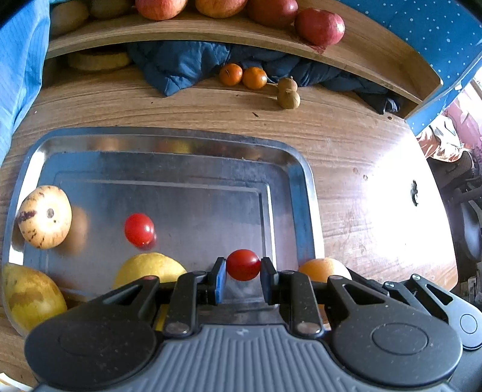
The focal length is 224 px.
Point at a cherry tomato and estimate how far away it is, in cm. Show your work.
Position in the image: (243, 264)
Opposite edges: (243, 249), (243, 281)
Apparent size = 281 - 249 = 32 px
True size ≈ 2.1 cm
Distance = focal length × true size / apparent size = 224 × 2.1 / 32 = 14.7 cm
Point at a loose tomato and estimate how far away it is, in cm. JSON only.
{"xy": [140, 228], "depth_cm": 15.4}
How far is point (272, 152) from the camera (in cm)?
21.8
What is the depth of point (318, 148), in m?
0.251
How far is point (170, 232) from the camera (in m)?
0.175
